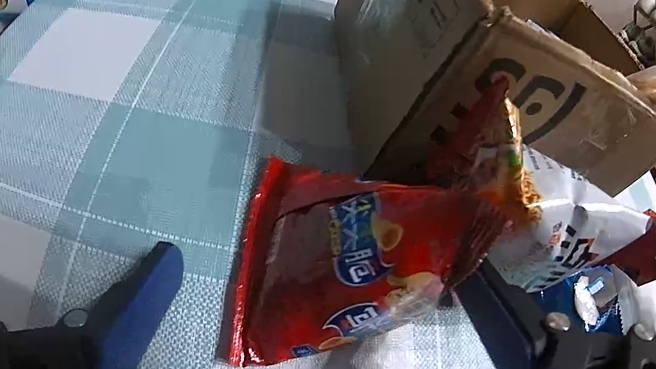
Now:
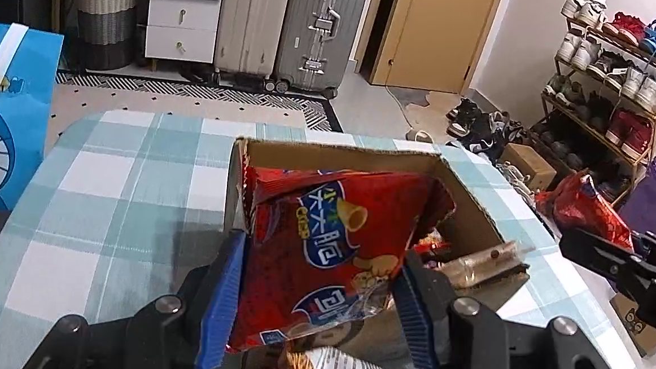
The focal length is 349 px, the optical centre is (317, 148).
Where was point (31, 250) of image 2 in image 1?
[65, 18]
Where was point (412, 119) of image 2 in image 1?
hidden
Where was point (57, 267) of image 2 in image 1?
[97, 33]
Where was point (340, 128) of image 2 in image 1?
hidden
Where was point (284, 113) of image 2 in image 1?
out of view
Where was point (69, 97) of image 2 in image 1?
out of view
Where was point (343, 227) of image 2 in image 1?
moved
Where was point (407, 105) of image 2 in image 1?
hidden
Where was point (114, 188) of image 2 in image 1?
out of view
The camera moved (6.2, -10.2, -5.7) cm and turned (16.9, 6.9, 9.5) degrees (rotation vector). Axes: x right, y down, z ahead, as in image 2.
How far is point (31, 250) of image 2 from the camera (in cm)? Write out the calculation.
In image 1: (65, 18)
Lens distortion: too large to triangulate
Depth ≈ 23.5 cm
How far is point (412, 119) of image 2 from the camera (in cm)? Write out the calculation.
In image 1: hidden, so can't triangulate
Depth ≈ 195.1 cm
